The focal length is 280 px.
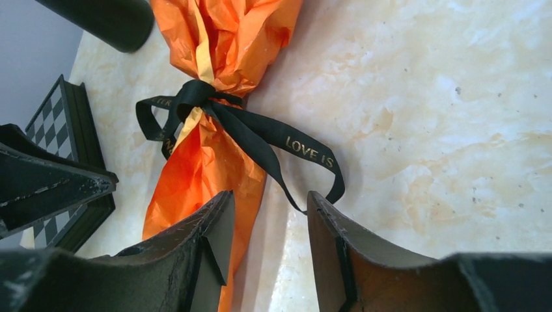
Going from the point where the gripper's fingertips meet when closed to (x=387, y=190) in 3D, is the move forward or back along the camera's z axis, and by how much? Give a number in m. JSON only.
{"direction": "forward", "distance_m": 0.076}

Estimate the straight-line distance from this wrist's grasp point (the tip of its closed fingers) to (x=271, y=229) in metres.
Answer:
0.13

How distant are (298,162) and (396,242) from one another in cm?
11.0

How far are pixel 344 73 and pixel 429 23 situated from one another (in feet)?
0.26

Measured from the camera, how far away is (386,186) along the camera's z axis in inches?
8.88

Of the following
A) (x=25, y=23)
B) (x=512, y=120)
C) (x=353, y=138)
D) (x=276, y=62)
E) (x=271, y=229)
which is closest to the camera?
(x=512, y=120)

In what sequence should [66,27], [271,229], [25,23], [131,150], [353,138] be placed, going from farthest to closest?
[66,27] → [25,23] → [131,150] → [271,229] → [353,138]

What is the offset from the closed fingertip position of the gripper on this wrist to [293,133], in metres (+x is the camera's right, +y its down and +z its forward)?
(0.020, -0.043, 0.110)

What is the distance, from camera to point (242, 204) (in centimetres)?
25.9

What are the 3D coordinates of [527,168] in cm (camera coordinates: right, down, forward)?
(16.5, 0.7, 18.2)

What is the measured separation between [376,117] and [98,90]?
0.52 m

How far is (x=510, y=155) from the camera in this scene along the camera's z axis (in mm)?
188

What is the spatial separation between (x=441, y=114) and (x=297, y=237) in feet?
0.52

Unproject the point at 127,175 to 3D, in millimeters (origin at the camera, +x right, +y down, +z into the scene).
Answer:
(-223, 27, 418)

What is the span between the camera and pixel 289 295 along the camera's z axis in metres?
0.25

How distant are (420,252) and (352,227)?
14.3 centimetres

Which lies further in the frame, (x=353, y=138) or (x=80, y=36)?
(x=80, y=36)

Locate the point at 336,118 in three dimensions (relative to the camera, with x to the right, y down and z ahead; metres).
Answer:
(0.056, -0.036, 0.261)

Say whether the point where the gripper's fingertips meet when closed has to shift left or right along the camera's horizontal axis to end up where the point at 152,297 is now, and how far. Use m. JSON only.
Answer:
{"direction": "left", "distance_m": 0.020}

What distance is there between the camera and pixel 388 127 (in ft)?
0.77

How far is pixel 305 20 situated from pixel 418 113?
0.530 ft

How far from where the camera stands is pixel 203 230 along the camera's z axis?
0.09 metres

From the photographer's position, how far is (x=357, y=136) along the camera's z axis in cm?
24.7

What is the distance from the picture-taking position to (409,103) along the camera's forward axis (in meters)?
0.23

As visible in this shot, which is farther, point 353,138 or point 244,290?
point 244,290

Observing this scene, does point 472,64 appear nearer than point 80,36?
Yes

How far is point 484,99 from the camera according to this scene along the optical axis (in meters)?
0.20
